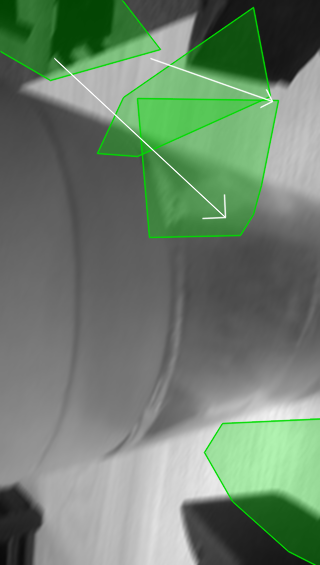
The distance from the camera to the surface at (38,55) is 169.1 centimeters.
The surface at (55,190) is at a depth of 6.3 centimeters.
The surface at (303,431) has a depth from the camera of 16.3 centimeters.
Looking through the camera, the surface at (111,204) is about 6.9 centimeters away.
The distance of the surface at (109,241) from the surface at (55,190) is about 1.1 centimeters.
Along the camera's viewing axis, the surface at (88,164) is 6.9 centimeters out.
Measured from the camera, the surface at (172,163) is 8.7 centimeters away.
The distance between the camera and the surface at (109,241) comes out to 6.7 centimeters.
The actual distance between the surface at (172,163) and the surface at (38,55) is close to 184.9 centimeters.
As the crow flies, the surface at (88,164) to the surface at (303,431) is 14.0 centimeters.
